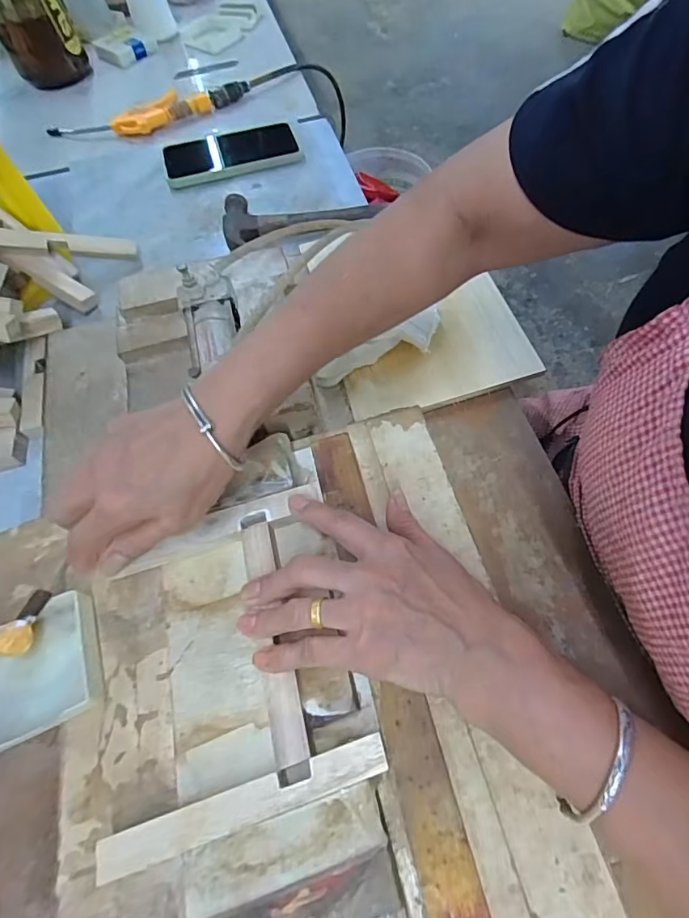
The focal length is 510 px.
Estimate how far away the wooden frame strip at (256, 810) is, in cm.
26.4
